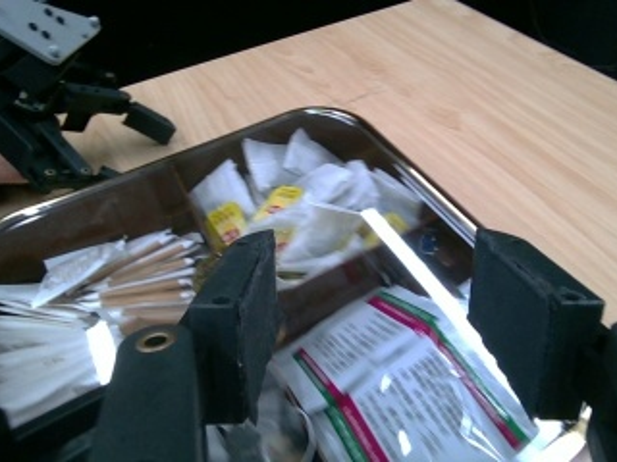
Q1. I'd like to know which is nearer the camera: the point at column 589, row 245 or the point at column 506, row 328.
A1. the point at column 506, row 328

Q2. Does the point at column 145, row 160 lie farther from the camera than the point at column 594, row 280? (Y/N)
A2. Y

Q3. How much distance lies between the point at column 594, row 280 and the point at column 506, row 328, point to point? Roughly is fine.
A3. ~23cm

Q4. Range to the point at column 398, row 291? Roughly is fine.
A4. ~24cm

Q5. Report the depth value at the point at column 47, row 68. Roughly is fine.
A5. ~28cm

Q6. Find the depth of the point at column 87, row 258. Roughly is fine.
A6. ~26cm

